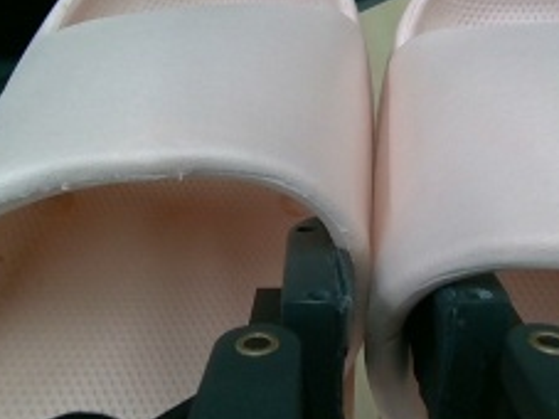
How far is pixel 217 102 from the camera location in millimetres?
93

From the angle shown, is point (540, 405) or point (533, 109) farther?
point (533, 109)

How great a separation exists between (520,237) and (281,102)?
1.86 inches

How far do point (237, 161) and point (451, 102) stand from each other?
0.140ft

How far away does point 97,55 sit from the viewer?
10.7cm

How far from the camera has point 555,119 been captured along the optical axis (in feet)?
0.279

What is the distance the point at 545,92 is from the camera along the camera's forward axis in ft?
0.297

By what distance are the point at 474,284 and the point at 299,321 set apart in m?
0.025

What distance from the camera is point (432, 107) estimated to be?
0.329 ft

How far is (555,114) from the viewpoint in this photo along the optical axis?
0.282 feet

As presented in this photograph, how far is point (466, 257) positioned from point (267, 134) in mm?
38

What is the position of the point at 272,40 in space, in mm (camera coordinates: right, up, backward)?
(-1, 34, -111)

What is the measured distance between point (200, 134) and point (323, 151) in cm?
2.1

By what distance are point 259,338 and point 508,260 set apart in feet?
0.117

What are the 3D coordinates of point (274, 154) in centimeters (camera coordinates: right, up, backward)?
(-0.1, 0.9, -8.6)

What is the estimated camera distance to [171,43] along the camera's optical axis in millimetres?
105

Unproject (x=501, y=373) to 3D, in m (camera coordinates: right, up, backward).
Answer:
(0.029, -0.021, -0.066)

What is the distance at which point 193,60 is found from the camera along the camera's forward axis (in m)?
0.101

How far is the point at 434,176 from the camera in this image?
88mm

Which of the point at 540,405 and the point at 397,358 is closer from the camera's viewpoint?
the point at 540,405
